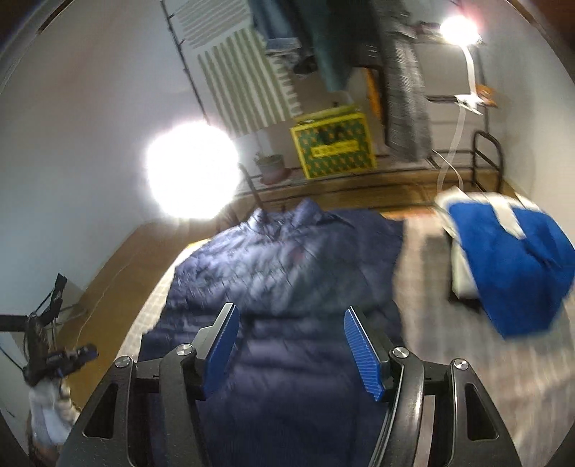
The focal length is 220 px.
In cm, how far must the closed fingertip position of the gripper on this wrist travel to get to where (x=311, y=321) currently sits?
21.4

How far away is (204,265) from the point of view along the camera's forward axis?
0.552 metres

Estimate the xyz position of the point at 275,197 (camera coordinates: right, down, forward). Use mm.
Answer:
(-88, -318, 1366)

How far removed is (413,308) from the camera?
0.985 feet

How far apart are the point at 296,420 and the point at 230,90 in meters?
1.156

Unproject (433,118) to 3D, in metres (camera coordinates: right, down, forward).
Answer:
(0.828, -0.744, 0.907)

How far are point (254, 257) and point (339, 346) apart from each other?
0.946 feet

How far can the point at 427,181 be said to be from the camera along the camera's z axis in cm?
111.0

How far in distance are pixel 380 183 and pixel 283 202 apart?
611 mm

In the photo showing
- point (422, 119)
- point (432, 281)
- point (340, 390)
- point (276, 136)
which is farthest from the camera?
point (276, 136)

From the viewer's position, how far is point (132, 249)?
1911 millimetres

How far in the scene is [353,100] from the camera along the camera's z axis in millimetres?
857

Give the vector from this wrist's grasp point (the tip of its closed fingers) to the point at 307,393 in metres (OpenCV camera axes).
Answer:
(0.022, 0.149, 0.108)

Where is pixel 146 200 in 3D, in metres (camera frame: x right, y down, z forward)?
(-1.766, -0.587, 2.279)

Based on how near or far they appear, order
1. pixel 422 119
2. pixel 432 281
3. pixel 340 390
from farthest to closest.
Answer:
pixel 422 119
pixel 432 281
pixel 340 390

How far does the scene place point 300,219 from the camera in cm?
55.5

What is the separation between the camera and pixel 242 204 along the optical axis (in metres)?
1.373

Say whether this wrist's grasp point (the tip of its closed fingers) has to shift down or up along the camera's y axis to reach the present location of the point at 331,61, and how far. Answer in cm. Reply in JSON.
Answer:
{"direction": "up", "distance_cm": 62.7}

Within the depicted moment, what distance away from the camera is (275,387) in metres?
0.254

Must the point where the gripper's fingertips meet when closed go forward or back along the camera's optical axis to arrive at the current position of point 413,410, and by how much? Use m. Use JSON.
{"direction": "back", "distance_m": 0.084}

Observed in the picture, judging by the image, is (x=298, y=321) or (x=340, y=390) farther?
(x=298, y=321)

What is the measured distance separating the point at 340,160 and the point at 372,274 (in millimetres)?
705

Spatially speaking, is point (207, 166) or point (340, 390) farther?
point (207, 166)

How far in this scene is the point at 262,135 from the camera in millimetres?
1013

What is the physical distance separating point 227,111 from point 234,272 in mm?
843

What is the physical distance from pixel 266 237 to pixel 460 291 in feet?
1.447

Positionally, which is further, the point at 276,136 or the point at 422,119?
the point at 276,136
